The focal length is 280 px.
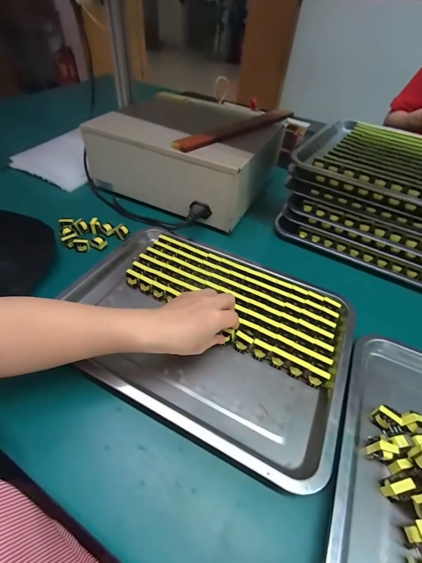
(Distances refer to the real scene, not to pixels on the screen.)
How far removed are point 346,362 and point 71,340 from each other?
1.074ft

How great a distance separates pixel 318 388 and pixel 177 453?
188 mm

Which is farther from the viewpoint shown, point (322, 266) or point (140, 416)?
point (322, 266)

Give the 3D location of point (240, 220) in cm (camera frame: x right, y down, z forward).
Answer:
(6.1, -12.5, 58.3)

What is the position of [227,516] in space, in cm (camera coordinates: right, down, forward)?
(1.5, 22.0, 25.0)

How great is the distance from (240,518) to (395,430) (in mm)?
190

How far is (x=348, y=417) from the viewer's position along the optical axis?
0.304m

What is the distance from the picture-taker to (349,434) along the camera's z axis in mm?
292

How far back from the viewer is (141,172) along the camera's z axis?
626mm

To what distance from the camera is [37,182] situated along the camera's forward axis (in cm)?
62.0

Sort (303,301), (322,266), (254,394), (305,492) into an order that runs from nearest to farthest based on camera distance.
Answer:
1. (305,492)
2. (254,394)
3. (303,301)
4. (322,266)

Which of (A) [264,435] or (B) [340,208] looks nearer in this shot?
(A) [264,435]

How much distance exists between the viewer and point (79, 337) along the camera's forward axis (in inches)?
10.81

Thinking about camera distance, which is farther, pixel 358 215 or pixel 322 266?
pixel 322 266

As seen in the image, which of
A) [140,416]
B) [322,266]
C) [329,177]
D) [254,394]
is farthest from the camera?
[322,266]

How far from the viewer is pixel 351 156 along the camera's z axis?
509 millimetres

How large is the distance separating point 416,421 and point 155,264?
391 mm

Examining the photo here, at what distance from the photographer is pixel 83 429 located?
28.8 cm

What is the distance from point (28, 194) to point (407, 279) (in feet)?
2.584

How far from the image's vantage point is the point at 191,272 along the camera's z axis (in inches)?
17.66

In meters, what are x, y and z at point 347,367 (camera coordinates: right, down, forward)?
(0.171, 0.109, 0.349)

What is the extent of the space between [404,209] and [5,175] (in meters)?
0.804

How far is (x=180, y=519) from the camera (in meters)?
0.246
